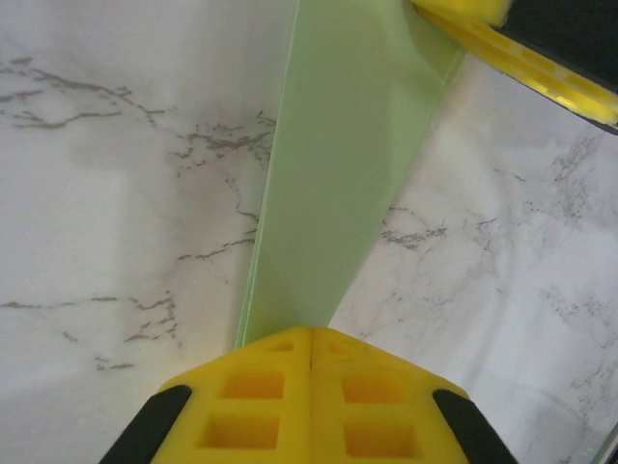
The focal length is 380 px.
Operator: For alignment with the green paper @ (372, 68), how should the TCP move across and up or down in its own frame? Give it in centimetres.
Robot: Move 1.5 centimetres right and 6.1 centimetres up.
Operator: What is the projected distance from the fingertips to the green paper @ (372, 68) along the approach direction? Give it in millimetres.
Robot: 36 millimetres in the pointing direction.
